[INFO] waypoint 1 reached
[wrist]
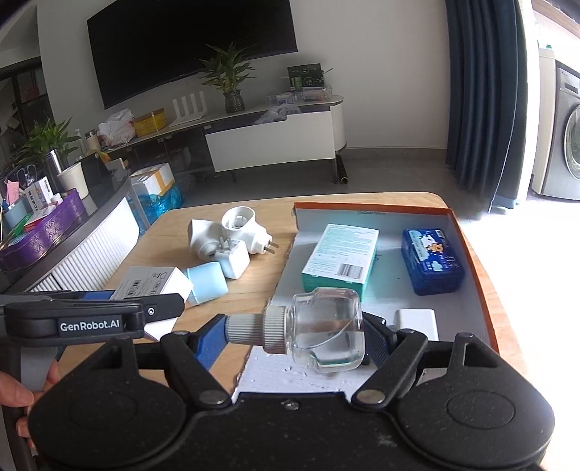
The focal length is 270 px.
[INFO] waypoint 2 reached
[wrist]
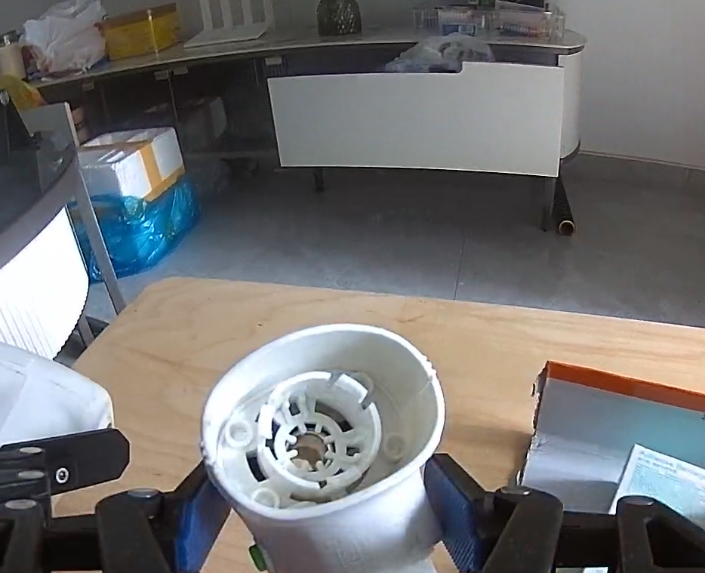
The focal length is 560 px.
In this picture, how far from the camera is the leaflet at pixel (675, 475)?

8.3 in.

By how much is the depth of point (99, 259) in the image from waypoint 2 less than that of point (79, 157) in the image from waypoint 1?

22.7 in.

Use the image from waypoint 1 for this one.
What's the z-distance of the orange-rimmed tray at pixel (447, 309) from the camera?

9.7 in.

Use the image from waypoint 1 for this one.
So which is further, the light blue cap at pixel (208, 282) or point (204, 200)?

Point (204, 200).

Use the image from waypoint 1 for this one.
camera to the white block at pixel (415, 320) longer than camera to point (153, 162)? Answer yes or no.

No.

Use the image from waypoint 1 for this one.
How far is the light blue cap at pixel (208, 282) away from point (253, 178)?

51.6 in.

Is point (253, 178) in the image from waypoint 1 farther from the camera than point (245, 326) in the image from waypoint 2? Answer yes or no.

Yes.

